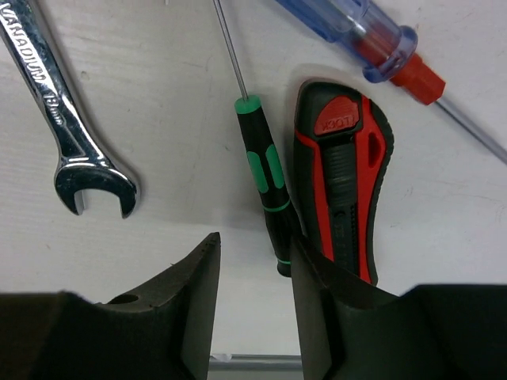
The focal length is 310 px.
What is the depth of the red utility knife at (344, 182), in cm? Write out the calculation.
Actual size ≈ 3.8 cm
Endpoints: (292, 176), (380, 186)
Apparent size = √((380 - 292)² + (186 - 176)²) = 89 px
Depth = focal length × actual size / apparent size = 310 × 3.8 / 89 = 13.2 cm
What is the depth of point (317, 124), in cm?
11.4
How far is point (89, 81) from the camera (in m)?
0.11
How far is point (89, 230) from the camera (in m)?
0.15
